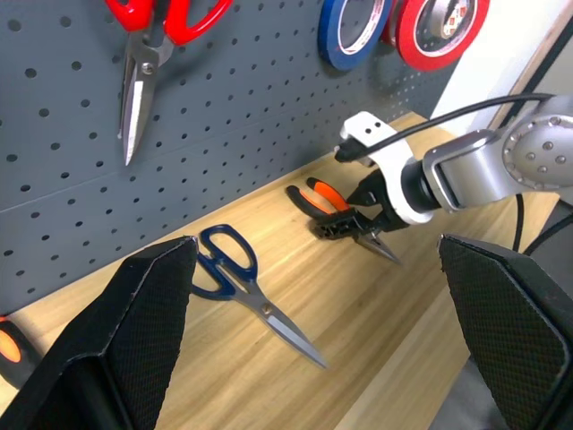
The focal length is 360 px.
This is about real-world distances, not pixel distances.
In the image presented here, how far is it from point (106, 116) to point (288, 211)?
229 mm

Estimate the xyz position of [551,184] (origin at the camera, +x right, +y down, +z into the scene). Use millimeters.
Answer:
(184, -22, 240)

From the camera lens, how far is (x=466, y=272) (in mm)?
89

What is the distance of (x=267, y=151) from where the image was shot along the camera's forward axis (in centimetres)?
40.3

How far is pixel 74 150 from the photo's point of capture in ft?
0.778

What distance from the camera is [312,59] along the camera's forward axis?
35.5 cm

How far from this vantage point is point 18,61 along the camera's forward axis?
18.5 centimetres

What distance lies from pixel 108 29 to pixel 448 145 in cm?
24.9

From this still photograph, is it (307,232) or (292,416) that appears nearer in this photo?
(292,416)

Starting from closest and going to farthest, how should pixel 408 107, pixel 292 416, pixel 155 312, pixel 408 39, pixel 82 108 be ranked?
pixel 155 312, pixel 82 108, pixel 292 416, pixel 408 39, pixel 408 107

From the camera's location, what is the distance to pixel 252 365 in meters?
0.284

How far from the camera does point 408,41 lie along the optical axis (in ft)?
1.318

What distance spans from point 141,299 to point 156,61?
182 millimetres

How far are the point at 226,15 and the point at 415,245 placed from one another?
0.309m

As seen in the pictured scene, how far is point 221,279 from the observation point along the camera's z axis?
329mm

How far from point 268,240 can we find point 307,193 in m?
0.095

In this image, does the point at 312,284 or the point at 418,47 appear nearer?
the point at 312,284

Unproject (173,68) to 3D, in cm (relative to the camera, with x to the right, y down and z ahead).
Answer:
(-8.1, -10.7, 25.1)

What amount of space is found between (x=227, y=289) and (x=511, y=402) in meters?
0.273

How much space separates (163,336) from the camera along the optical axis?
79 mm

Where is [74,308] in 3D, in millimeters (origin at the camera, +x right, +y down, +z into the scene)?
(-179, 78, 296)

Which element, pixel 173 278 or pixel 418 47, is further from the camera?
pixel 418 47

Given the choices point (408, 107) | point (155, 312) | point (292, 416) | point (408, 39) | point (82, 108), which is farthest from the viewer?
point (408, 107)
